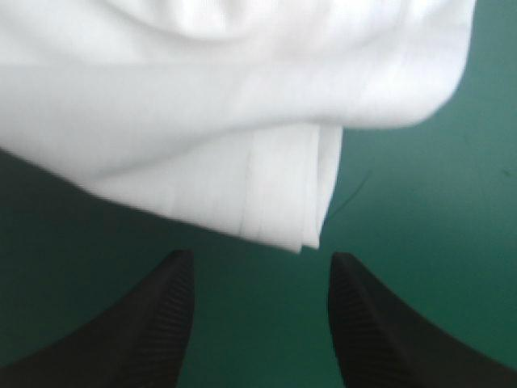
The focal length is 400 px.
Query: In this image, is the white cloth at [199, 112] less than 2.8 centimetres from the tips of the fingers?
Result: No
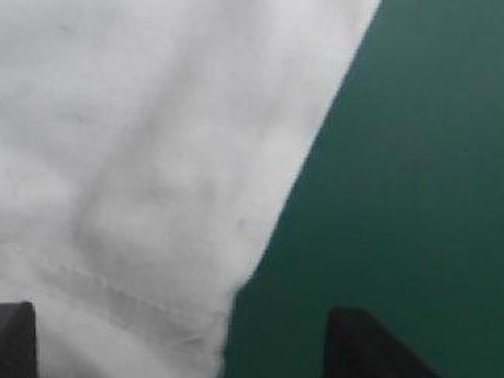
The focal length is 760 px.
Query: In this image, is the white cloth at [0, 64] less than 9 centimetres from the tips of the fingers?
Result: Yes
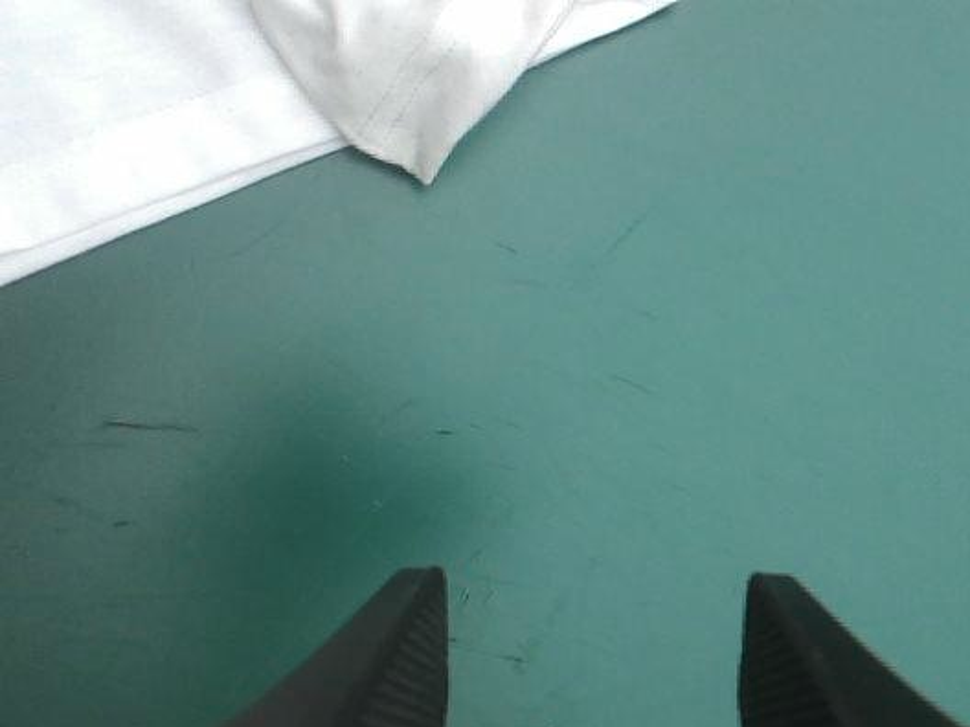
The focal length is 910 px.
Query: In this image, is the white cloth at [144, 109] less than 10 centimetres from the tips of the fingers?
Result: No
